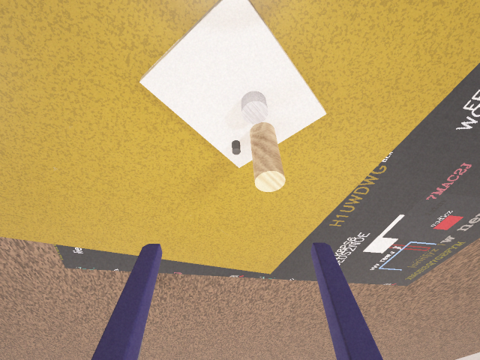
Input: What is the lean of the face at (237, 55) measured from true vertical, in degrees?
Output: 90°
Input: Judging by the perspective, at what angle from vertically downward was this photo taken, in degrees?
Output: 46°
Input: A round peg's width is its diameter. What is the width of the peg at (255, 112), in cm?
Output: 2 cm
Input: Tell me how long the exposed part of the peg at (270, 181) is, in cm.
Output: 7 cm
